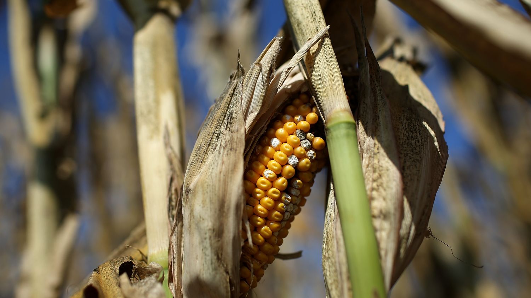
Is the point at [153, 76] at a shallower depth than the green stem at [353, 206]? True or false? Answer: False
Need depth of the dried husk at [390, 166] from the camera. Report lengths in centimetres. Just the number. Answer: 29.8
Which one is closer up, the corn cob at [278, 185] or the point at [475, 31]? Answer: point at [475, 31]
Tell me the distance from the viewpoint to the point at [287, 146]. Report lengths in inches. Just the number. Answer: 12.5
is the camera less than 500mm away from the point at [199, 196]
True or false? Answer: True
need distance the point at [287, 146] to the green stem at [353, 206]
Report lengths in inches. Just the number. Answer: 2.5
